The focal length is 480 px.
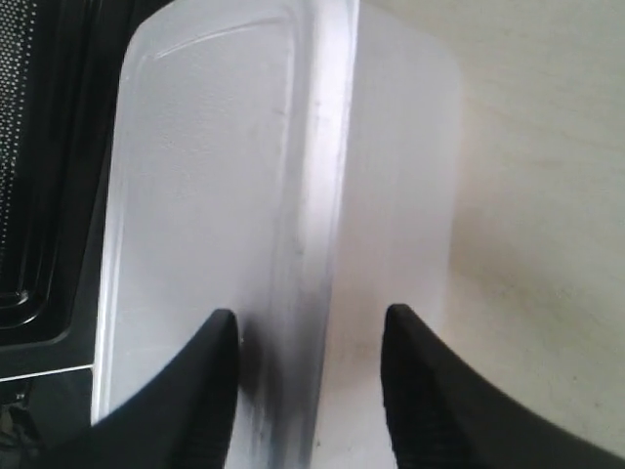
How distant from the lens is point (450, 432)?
6.7 cm

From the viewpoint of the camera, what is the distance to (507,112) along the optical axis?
14.0cm

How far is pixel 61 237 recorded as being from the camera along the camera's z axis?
0.296m

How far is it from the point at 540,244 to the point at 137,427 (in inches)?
4.26

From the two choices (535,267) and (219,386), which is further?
(535,267)

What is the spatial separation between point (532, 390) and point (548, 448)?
0.255 feet

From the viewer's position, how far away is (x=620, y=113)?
11.7 centimetres

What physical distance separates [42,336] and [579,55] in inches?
13.07

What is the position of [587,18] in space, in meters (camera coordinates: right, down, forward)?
(0.071, -0.050, 0.124)

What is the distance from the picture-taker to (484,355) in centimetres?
14.1

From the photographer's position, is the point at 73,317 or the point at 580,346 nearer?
the point at 580,346

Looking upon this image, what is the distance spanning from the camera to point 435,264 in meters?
0.150

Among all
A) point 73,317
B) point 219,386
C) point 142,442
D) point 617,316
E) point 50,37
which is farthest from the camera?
point 73,317

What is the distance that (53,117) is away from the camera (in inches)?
10.38

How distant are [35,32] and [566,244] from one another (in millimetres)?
255

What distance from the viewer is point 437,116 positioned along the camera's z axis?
0.147 m

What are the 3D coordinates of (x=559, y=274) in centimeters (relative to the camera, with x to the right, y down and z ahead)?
(6.5, 1.6, 12.6)

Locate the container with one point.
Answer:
(215,195)
